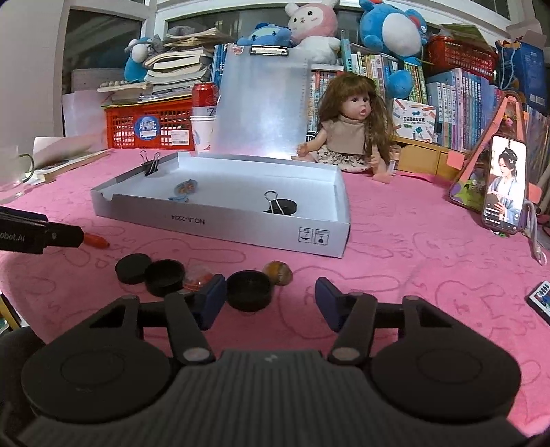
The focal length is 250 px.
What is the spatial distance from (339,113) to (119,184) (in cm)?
45.4

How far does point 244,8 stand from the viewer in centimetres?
68.5

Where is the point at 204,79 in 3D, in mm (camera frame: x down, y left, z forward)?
(-371, 180, 594)

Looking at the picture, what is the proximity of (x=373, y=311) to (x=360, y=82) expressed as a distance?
0.524 meters

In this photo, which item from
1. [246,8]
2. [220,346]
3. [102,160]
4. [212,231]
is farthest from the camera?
[246,8]

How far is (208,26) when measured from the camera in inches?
29.58

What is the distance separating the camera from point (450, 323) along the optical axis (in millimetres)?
62

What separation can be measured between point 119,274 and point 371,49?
0.736 meters

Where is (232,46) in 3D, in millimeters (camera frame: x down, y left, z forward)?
(-456, 103, 562)

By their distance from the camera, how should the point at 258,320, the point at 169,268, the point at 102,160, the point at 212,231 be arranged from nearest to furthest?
the point at 258,320, the point at 169,268, the point at 212,231, the point at 102,160

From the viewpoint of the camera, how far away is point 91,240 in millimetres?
215

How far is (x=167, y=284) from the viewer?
175 mm

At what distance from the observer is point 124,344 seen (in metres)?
0.054

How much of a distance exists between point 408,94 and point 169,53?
2.134 feet

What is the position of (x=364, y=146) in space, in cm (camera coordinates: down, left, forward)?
(-15.7, -20.2, 51.6)

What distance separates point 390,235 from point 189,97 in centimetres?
58.8

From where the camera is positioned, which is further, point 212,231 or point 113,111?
point 113,111

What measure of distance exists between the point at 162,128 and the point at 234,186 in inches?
17.68

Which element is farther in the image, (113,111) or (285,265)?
(113,111)

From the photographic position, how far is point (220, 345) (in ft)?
0.461

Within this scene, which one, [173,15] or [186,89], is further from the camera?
[173,15]

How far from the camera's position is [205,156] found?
1.510 ft

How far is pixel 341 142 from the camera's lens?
21.21 inches
